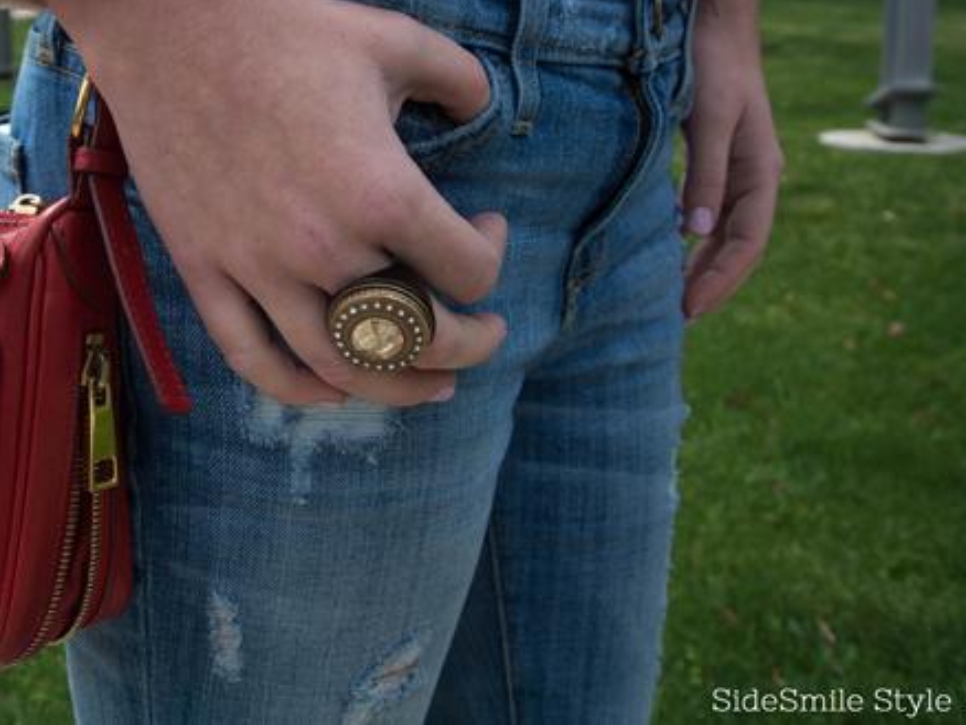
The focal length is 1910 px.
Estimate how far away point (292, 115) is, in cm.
52.7
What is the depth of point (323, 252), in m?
0.534
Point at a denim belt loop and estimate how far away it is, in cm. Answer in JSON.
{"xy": [530, 34], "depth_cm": 59.0}
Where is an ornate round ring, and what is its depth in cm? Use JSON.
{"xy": [382, 320], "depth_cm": 53.7}
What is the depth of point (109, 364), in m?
0.583
